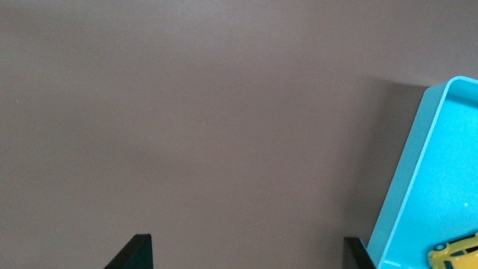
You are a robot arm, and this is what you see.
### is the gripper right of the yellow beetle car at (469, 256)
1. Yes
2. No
2

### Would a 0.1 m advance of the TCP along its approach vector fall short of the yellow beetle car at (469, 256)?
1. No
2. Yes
2

